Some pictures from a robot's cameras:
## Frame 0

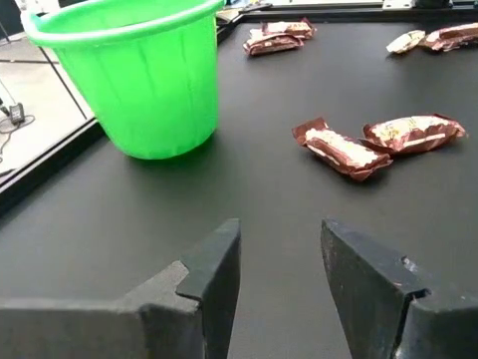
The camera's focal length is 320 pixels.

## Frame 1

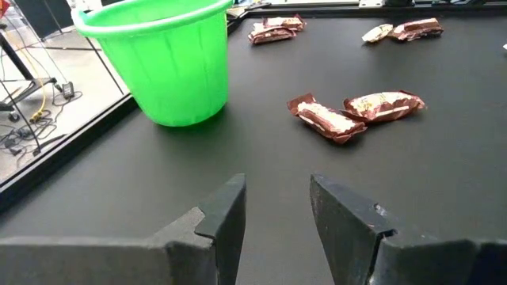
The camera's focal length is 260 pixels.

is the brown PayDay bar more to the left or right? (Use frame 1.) right
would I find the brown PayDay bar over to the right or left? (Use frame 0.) right
